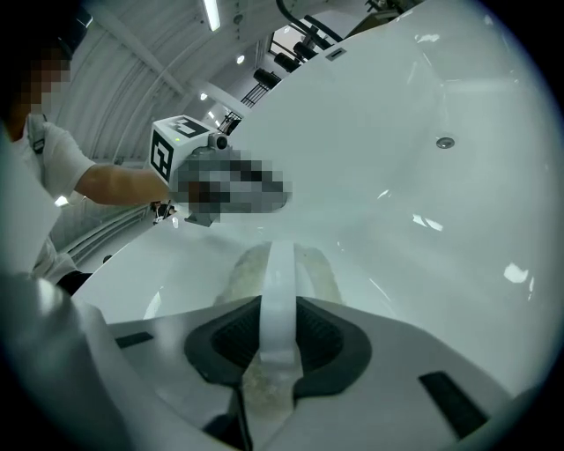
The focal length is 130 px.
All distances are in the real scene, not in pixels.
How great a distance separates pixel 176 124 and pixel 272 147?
0.265 metres

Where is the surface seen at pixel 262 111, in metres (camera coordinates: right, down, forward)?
(-0.055, -0.322, 0.283)

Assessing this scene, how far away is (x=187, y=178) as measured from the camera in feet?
0.456

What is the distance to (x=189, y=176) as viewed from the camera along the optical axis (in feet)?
0.453

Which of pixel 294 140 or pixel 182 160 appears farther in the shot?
pixel 294 140

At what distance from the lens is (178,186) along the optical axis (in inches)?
5.69

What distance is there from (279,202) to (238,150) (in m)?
0.280

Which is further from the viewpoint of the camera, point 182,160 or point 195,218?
point 195,218

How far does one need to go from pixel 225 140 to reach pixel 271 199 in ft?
0.393

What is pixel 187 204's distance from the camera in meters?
0.165

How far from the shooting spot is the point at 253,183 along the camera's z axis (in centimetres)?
15.5

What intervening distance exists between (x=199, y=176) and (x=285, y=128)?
305mm

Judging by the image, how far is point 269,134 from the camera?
0.321 meters

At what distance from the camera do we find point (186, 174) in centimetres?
13.7

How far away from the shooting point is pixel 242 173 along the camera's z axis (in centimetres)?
15.8

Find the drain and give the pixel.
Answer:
[446,142]

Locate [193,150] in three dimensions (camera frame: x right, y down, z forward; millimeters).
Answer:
(-118, -107, 140)

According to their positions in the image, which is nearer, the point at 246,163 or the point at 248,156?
the point at 246,163
